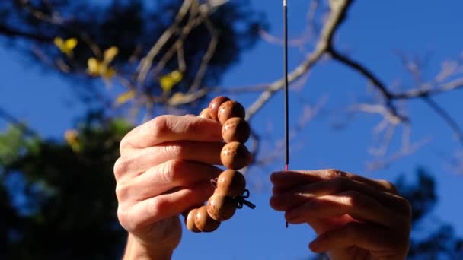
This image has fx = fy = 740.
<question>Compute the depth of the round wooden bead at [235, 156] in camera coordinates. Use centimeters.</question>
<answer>46.9</answer>
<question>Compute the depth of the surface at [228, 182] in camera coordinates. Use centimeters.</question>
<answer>46.7</answer>
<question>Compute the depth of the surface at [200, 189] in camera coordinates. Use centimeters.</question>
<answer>50.0</answer>
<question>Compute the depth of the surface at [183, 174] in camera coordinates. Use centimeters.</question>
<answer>49.2</answer>
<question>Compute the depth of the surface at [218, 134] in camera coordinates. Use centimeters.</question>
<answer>49.4</answer>
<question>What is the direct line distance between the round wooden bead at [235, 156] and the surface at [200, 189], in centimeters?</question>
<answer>4.5</answer>
